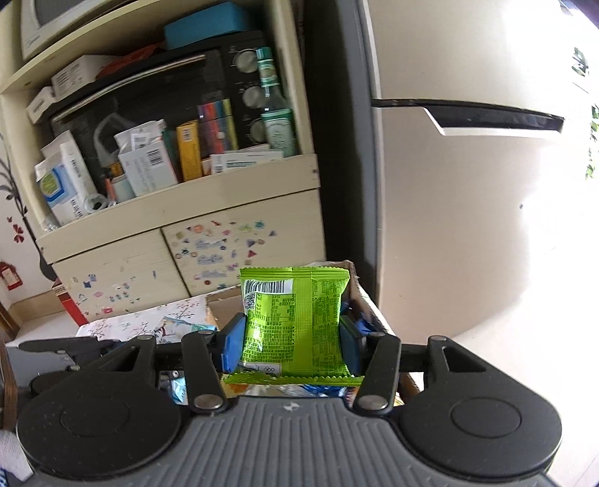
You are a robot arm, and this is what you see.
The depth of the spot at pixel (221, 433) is 4.7 centimeters.
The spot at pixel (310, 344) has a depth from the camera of 12.4 centimeters.
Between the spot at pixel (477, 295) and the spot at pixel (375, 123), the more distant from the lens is the spot at pixel (477, 295).
